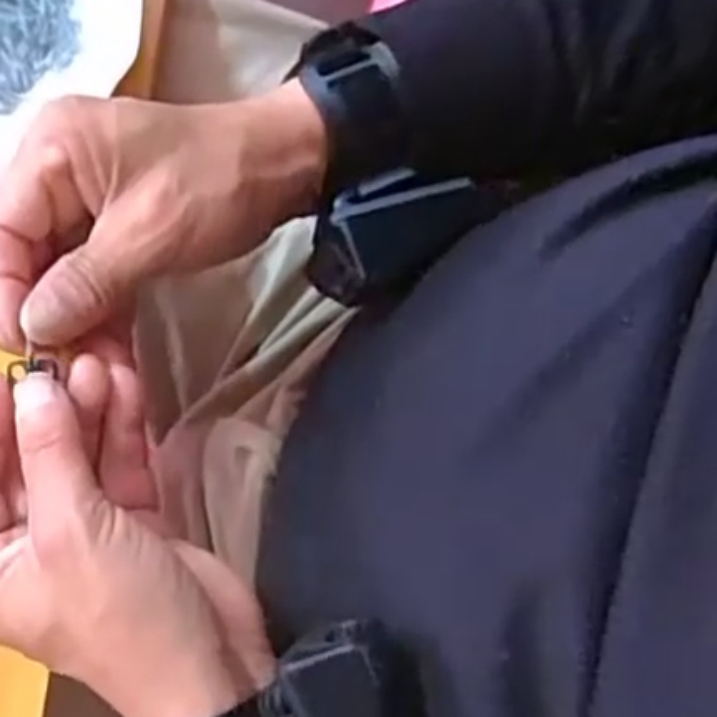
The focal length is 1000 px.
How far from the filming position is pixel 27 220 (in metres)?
0.338

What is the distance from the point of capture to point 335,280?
38.2cm

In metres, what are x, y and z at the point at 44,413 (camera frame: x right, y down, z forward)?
(-0.104, 0.018, 0.322)

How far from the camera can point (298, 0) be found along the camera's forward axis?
111.6cm

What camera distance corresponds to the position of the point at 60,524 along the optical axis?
11.66 inches

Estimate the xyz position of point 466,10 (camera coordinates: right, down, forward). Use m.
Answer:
(0.036, -0.124, 0.411)

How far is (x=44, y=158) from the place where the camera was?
341 millimetres

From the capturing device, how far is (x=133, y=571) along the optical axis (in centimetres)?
29.4

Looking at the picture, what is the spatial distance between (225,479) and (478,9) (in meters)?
0.201

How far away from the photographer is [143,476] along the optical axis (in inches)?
13.87

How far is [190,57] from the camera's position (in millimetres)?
481

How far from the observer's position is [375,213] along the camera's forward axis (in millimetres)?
388

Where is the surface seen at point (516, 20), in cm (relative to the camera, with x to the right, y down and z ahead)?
(5.4, -12.0, 41.1)
